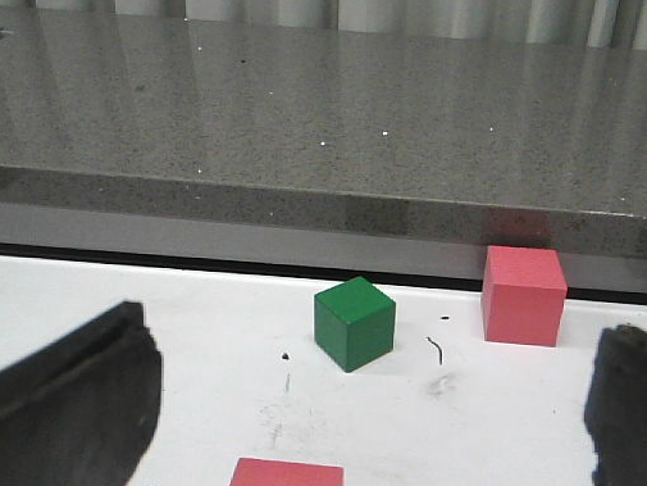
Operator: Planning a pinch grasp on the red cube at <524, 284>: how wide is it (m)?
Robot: approximately 0.069 m
